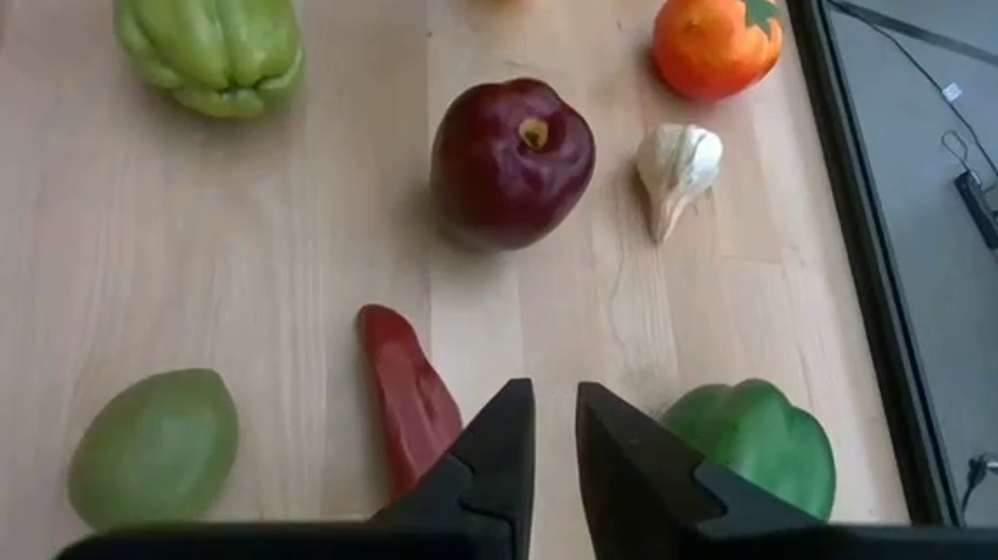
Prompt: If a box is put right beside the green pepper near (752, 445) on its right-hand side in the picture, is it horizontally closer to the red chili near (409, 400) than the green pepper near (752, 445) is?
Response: no

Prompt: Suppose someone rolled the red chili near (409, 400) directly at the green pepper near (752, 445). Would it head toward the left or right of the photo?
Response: right

